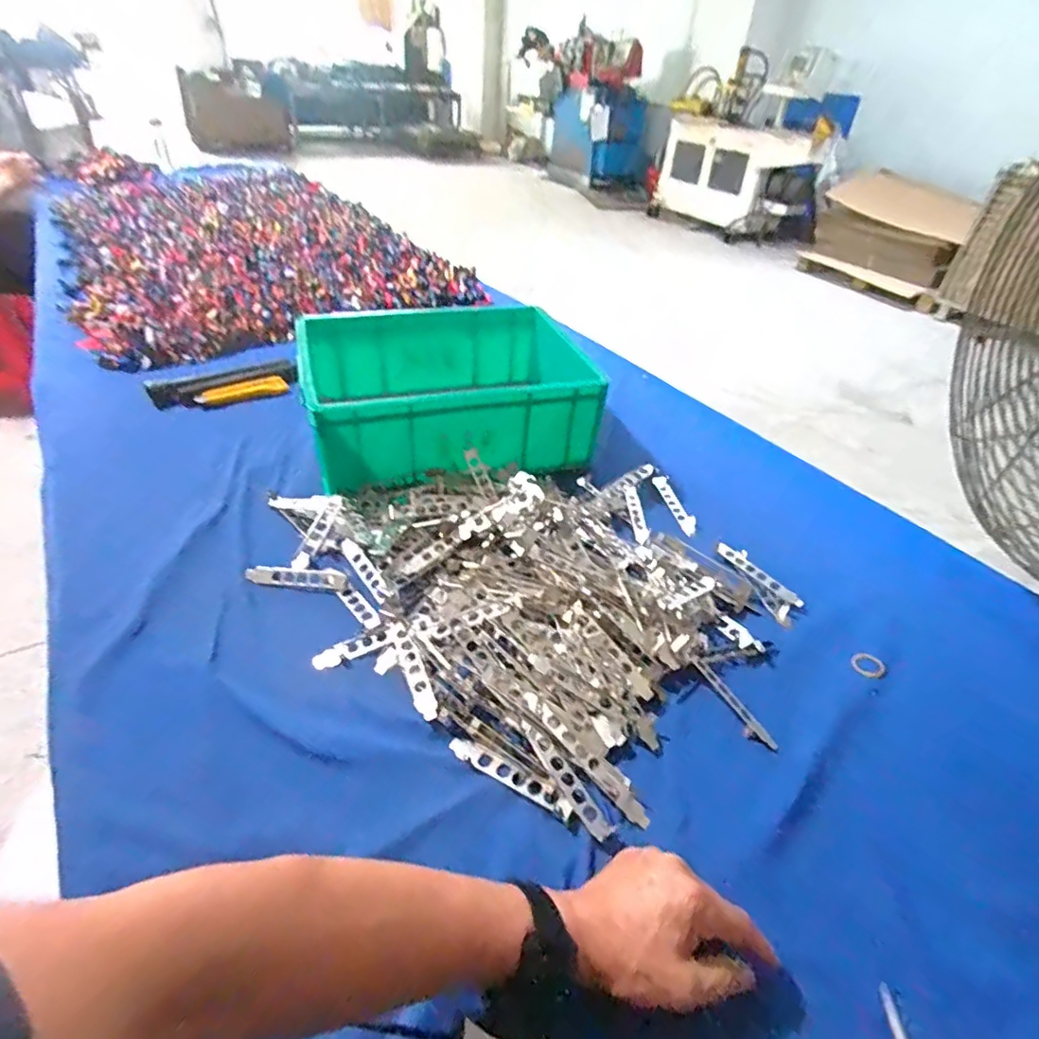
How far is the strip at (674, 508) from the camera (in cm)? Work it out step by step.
Edges: (657, 475), (695, 534)
Real size ≈ 10.0 cm
Size in pixels = sqrt((695 - 657)^2 + (534 - 475)^2) = 70 px
Focal length ≈ 580 px
Distance = focal length * real size / size in pixels = 580 * 10.0 / 70 = 82.9 cm
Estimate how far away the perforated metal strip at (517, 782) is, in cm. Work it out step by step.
Edges: (451, 740), (573, 815)
Real size ≈ 12.3 cm
Size in pixels = sqrt((573 - 451)^2 + (815 - 740)^2) = 143 px
Distance = focal length * real size / size in pixels = 580 * 12.3 / 143 = 49.9 cm
